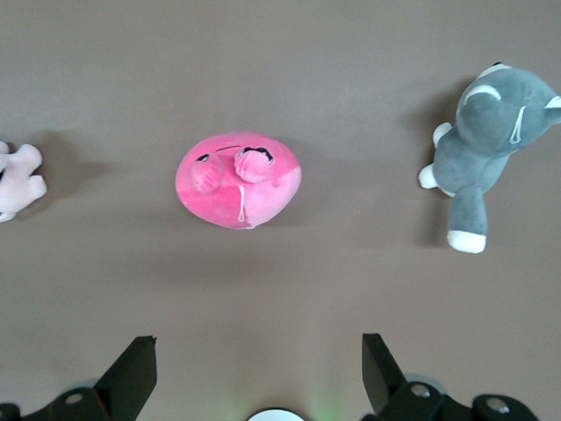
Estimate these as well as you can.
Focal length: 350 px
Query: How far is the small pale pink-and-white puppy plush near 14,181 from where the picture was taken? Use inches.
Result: 22.6 inches
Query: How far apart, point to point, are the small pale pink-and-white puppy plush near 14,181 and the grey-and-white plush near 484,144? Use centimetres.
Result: 72.7 centimetres
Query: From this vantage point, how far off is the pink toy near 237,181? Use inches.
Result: 18.6 inches
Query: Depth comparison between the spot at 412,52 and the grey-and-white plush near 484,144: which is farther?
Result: The spot at 412,52
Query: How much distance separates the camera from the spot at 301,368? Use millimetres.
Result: 680 millimetres
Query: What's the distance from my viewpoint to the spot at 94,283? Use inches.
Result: 26.2 inches
